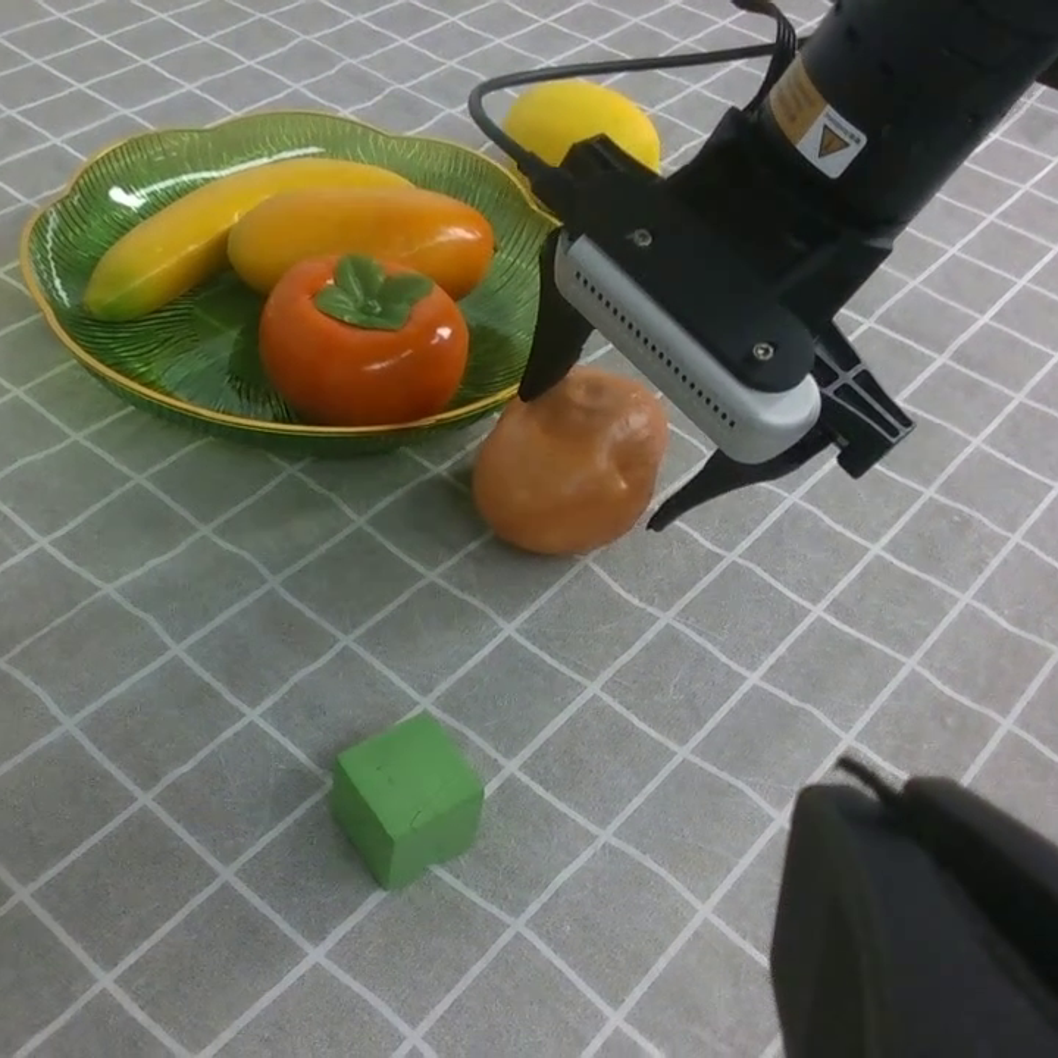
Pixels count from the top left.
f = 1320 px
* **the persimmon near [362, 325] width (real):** 8.4 centimeters.
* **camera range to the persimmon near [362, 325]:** 51.8 centimeters.
